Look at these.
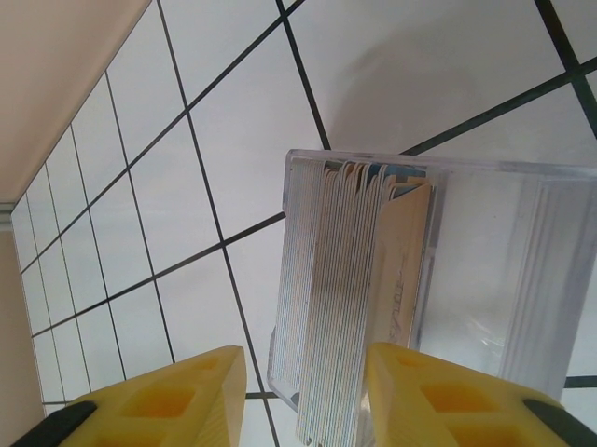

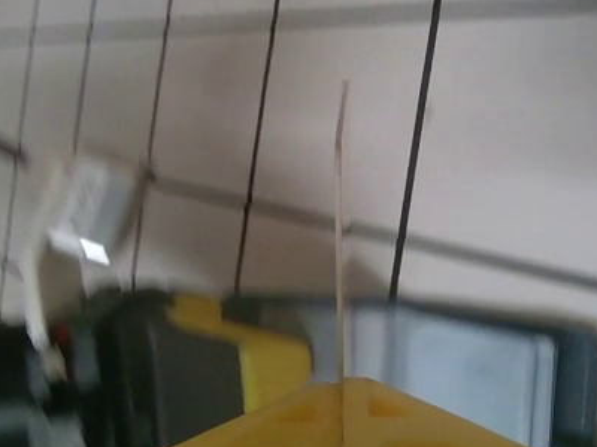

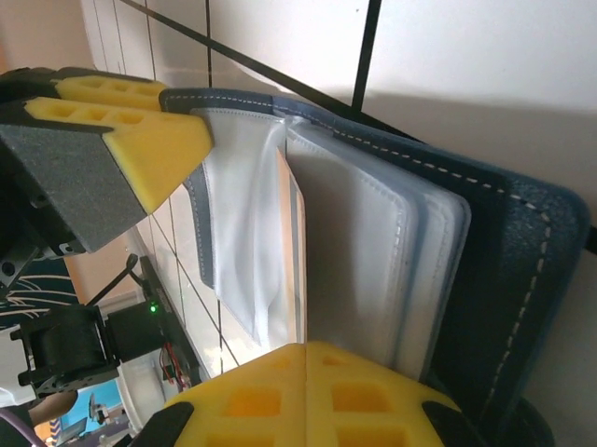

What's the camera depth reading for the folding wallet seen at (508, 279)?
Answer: about 6.6 centimetres
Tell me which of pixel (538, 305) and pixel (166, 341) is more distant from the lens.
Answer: pixel (166, 341)
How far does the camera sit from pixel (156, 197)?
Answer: about 14.3 centimetres
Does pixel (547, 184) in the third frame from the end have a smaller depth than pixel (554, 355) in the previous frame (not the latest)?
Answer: yes
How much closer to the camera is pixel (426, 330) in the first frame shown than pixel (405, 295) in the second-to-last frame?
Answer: 10.3 centimetres
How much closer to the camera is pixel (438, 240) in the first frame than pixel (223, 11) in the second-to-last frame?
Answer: 19.5 centimetres
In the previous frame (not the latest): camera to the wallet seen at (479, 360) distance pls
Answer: about 22.3 centimetres
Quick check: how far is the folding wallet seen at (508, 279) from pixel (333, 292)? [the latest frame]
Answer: about 4.3 centimetres
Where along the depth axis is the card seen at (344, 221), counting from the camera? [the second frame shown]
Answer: about 27.9 centimetres
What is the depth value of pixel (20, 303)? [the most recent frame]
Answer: about 67.3 centimetres
